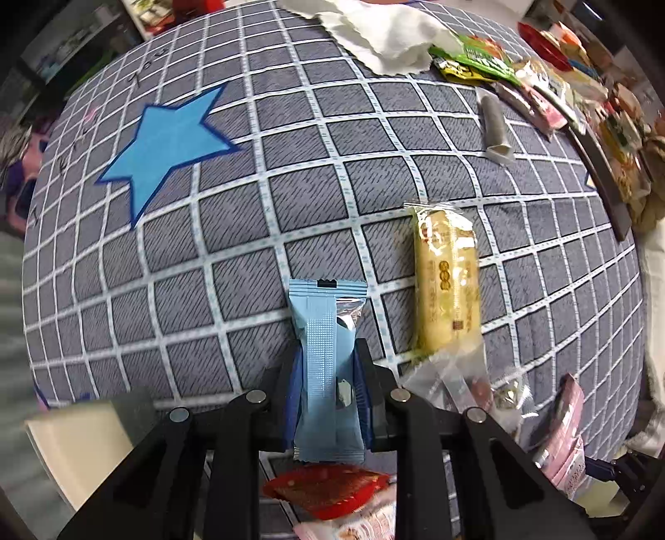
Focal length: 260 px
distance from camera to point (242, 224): 120 mm
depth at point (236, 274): 118 mm
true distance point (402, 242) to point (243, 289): 81 mm
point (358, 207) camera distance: 123 mm
